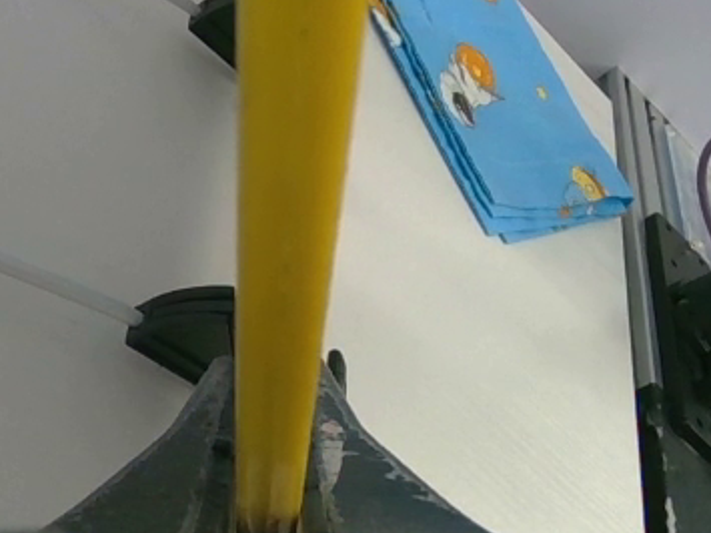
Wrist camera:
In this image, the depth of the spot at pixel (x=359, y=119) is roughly 42.3 centimetres.
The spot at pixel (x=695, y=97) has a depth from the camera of 81.0 centimetres.
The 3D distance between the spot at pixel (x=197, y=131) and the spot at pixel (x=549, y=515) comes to 21.5 centimetres.
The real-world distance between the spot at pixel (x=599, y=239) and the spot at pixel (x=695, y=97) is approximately 32.1 centimetres.
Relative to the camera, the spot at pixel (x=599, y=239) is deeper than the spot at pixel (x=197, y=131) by 23.4 centimetres.
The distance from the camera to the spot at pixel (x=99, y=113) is 29.5 centimetres.
